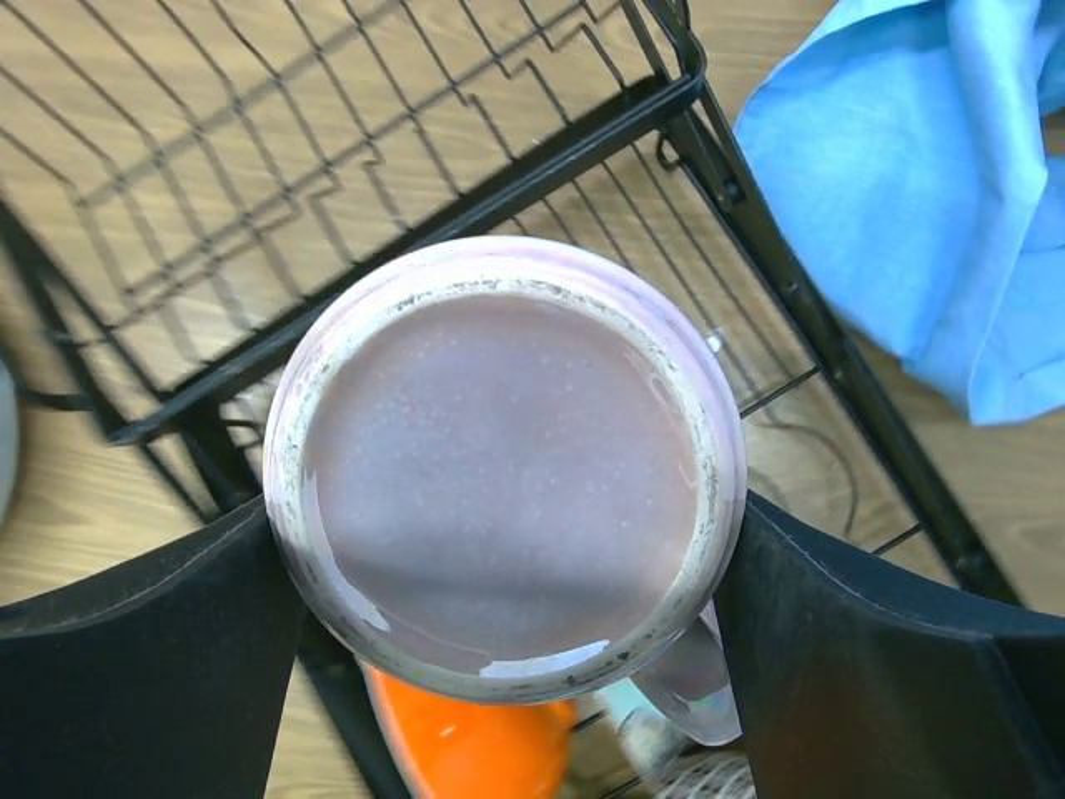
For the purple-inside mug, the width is 8 centimeters.
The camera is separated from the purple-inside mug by 11 centimeters.
